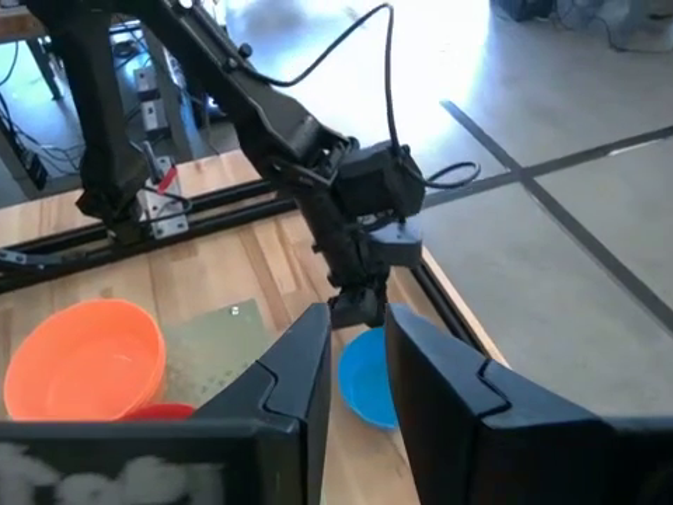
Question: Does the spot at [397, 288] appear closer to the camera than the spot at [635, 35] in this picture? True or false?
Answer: True

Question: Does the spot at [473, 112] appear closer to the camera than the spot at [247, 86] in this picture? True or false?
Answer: False

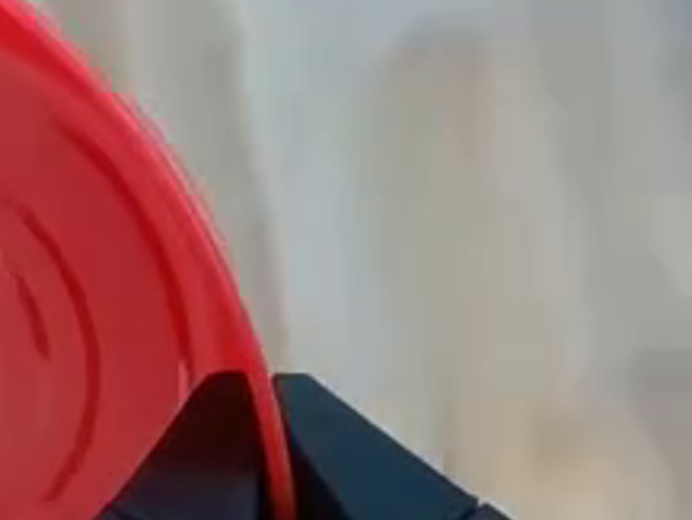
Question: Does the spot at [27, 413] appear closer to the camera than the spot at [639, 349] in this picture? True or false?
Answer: True

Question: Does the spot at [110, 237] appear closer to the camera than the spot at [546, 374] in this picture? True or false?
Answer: True

